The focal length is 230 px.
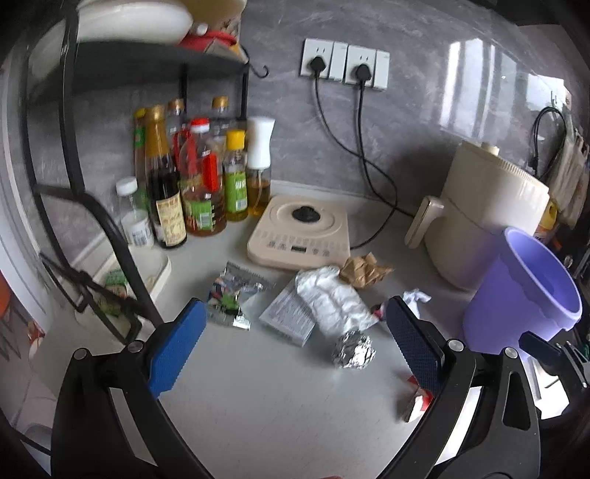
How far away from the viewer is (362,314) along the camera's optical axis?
273 mm

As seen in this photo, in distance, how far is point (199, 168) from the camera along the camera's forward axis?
348 millimetres

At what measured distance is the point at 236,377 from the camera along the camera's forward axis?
0.704 feet

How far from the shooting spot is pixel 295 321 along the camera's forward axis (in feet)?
0.864

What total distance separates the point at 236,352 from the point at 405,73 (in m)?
0.573

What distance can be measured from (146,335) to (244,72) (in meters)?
0.489

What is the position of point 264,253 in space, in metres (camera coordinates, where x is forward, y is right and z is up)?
(0.354, -0.047, -0.026)

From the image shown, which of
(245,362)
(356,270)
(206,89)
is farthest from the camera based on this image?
(206,89)

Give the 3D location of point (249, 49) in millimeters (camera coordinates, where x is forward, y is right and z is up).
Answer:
(354, -97, 399)

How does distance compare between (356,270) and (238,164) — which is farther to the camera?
(238,164)

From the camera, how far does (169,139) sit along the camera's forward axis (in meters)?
0.372

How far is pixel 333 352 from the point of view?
0.236m

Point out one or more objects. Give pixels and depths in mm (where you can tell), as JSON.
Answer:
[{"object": "black rack", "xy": [110, 74]}, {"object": "foil ball", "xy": [353, 349], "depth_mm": 218}, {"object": "shiny snack packet", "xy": [231, 294], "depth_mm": 261}, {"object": "purple bin", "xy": [523, 290]}, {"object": "cream air fryer", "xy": [490, 224]}, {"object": "white plastic wrapper", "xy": [332, 301], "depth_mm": 281}]

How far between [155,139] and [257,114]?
247 mm

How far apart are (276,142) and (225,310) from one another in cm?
37.4

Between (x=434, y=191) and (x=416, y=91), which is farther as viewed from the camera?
(x=434, y=191)

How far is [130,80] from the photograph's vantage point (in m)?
0.217

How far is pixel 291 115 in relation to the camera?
1.432ft
